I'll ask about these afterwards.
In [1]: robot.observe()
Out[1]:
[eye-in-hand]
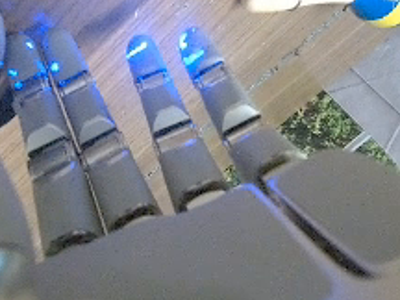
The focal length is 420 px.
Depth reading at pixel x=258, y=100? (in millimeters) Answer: About 483 mm.
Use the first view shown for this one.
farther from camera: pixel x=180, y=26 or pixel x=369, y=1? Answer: Pixel x=369, y=1.
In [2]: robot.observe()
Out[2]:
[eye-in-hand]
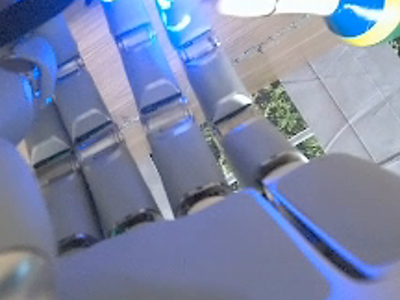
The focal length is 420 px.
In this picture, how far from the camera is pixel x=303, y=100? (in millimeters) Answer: About 651 mm.
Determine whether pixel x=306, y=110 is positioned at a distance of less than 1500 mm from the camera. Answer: Yes.
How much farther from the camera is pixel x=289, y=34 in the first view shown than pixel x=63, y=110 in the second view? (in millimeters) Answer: 252 mm.
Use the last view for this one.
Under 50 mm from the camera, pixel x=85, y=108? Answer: No.
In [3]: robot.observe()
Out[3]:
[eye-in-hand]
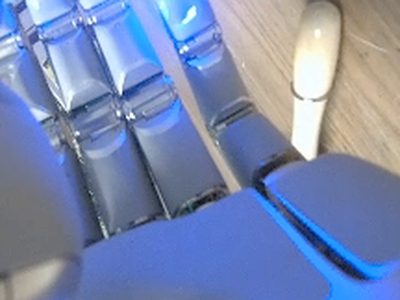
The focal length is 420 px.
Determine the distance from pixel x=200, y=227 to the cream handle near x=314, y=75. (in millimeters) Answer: About 124 mm.
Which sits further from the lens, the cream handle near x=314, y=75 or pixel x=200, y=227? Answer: The cream handle near x=314, y=75.
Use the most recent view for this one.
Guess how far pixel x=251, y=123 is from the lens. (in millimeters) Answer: About 130 mm.
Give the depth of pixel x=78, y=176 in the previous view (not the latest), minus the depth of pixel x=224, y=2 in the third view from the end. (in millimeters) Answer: -141 mm.
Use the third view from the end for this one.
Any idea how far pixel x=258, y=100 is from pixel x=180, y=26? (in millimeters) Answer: About 249 mm.
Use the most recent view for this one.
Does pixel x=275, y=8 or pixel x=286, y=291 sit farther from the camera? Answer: Pixel x=275, y=8.
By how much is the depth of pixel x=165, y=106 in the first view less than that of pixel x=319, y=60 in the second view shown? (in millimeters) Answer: 523 mm.
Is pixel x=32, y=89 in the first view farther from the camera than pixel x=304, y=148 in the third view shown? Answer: No.
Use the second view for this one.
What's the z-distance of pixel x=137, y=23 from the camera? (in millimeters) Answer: About 131 mm.
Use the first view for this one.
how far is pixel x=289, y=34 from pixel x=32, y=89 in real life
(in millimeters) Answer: About 294 mm.
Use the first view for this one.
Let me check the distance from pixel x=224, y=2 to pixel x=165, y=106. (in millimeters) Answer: About 151 mm.
